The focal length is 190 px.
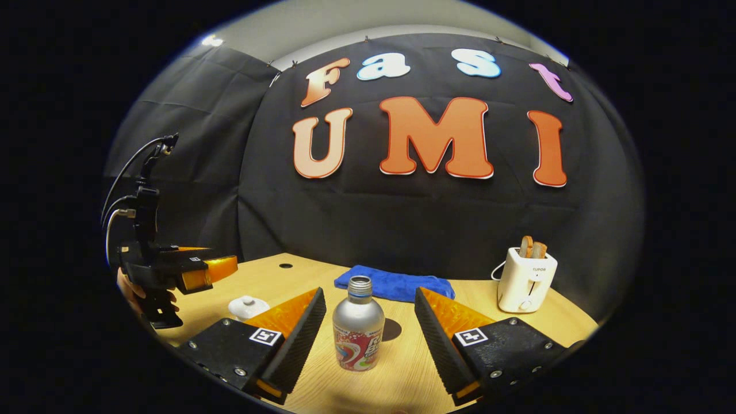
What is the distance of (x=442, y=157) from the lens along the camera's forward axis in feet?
1.59

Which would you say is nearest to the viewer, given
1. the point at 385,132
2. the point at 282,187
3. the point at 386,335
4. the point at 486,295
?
the point at 386,335

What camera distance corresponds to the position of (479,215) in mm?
472

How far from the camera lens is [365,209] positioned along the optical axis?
59.1 cm

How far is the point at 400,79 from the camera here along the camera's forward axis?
0.51 meters

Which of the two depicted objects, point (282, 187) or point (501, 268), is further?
point (282, 187)

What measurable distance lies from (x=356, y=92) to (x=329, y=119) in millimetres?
167

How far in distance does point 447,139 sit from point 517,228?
0.38m

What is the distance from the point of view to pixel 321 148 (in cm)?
63.5

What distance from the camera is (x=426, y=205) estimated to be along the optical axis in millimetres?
524

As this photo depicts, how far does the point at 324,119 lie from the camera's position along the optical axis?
2.041 feet

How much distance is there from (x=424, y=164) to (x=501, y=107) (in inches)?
14.95

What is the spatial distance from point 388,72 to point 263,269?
98.6 cm

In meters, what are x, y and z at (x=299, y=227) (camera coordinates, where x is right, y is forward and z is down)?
(-0.284, 0.698, 0.073)

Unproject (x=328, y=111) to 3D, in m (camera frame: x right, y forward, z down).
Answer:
(-0.163, 0.612, -0.448)

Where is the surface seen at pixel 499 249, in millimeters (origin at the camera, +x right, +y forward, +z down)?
(405, 461, 134)

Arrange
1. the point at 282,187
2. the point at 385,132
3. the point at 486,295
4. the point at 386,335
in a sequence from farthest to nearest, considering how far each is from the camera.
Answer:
the point at 282,187 → the point at 385,132 → the point at 486,295 → the point at 386,335

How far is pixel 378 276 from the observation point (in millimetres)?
508

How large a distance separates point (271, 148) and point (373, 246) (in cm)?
67.7

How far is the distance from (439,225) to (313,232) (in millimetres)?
453

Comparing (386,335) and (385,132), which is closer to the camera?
(386,335)

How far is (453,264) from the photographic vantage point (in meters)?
0.52

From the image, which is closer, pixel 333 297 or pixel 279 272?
pixel 333 297
